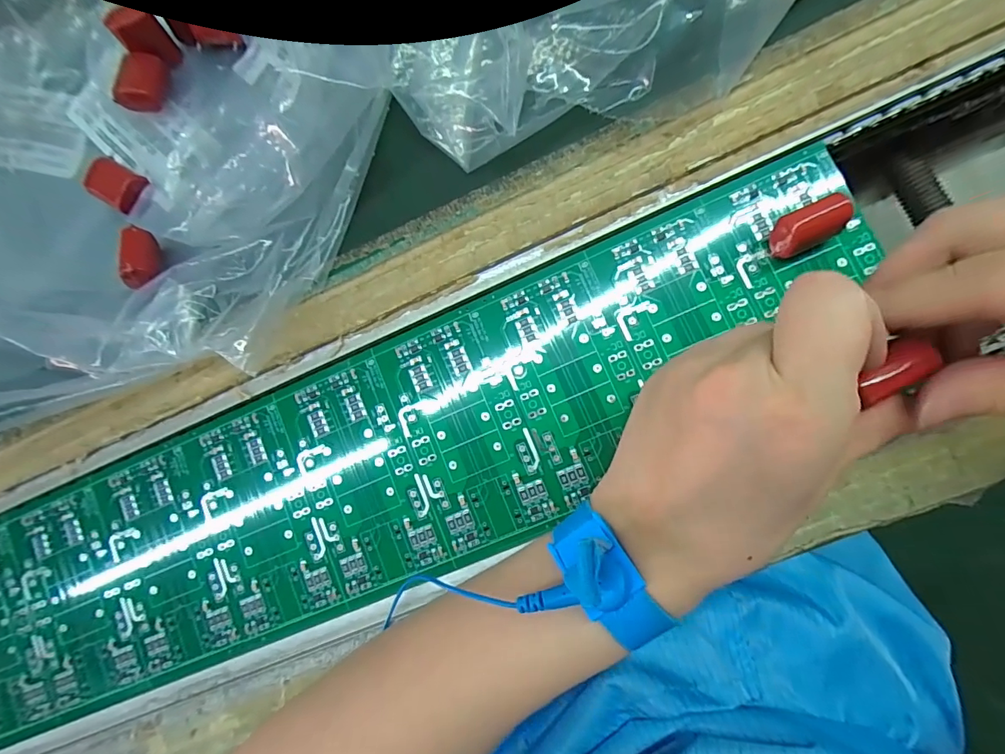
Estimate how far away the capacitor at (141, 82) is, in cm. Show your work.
Edge pixels: (141, 51), (141, 112)
Real size ≈ 3.3 cm
Apparent size = 112 − 51 = 61 px
Focal length ≈ 460 px
Depth = focal length × real size ÷ apparent size = 460 × 3.3 ÷ 61 = 24.9 cm
